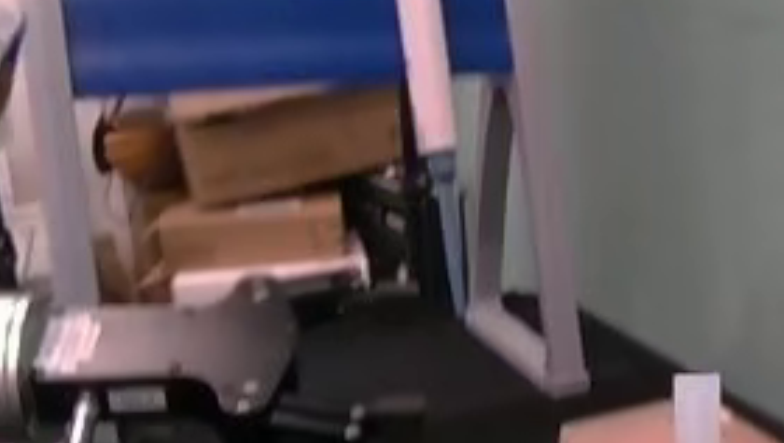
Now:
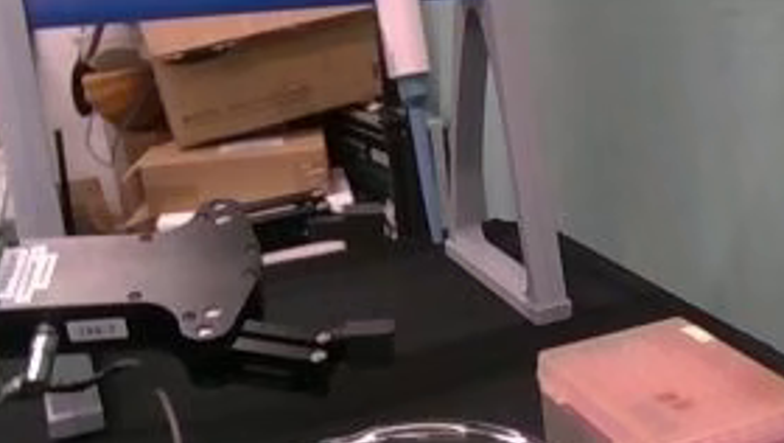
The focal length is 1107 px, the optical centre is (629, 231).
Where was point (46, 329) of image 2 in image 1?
[88, 398]
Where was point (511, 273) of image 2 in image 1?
[529, 345]
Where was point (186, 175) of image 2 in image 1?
[203, 235]
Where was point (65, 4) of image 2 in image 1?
[111, 77]
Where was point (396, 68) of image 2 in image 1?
[425, 143]
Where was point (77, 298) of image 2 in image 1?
[119, 369]
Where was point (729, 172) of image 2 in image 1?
[743, 248]
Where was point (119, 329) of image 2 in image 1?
[158, 400]
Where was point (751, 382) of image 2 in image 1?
out of view
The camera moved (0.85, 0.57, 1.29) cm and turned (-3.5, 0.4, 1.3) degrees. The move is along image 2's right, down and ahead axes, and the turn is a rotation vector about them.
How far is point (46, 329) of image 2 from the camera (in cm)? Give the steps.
Match in image 1: (88, 398)
Lens distortion: small
With the camera's turn undone = (88, 398) rotated by (3.5, -0.4, -1.3) degrees = (86, 342)
Disparity in x = 86 − 46 = 40 px
Pixels from centre = 86 − 629 = -543 px
Depth = (focal length × move right − pixels from centre × move ahead) / disparity = (1107 × 0.85 − (-543) × 1.29) / 40 = (940.95 − (-700.47)) / 40 = 1641.42 / 40 = 41.0 cm
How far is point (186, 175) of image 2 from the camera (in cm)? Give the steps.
Match in image 1: (203, 235)
Lens distortion: small
With the camera's turn undone = (203, 235) rotated by (3.5, -0.4, -1.3) degrees = (193, 177)
Disparity in x = 193 − 186 = 7 px, too small to triangulate
Depth by eye ≈ 180.0 cm
